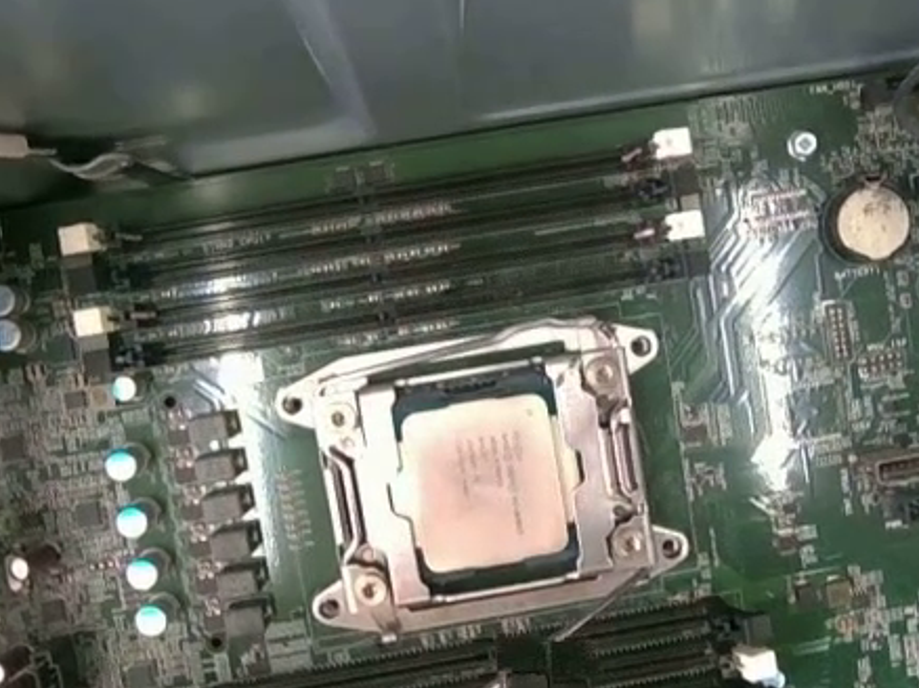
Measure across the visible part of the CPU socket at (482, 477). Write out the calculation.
Actual size ~ 8.2 cm
Edges: (330, 505), (635, 449)
Size in the image = sqrt((635 - 330)**2 + (505 - 449)**2) = 310 px
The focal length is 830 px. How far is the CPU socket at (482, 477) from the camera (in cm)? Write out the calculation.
Depth = focal length * actual size / size in the image = 830 * 8.2 / 310 = 22.0 cm
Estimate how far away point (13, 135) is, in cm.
17.5
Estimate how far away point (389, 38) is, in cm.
14.7
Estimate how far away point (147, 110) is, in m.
0.173
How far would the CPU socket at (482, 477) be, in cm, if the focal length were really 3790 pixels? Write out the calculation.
Depth = focal length * actual size / size in the image = 3790 * 8.2 / 310 = 100.3 cm
